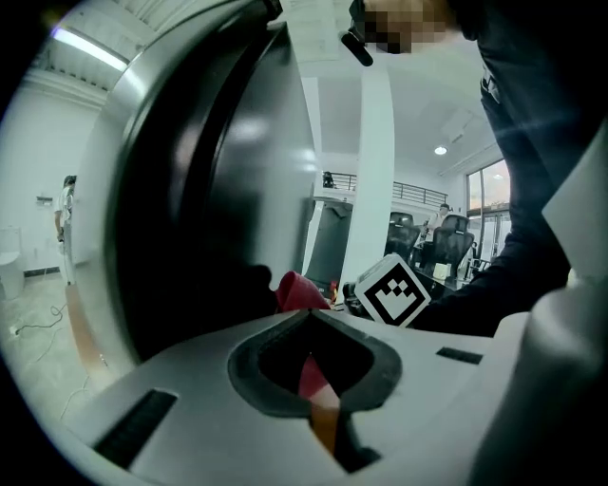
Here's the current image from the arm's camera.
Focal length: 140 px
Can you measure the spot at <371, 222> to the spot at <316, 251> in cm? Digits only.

64

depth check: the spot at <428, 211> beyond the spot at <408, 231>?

Yes.

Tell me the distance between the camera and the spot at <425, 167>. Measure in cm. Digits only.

488

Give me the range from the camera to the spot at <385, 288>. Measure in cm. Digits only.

14

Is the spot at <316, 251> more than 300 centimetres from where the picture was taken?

No.

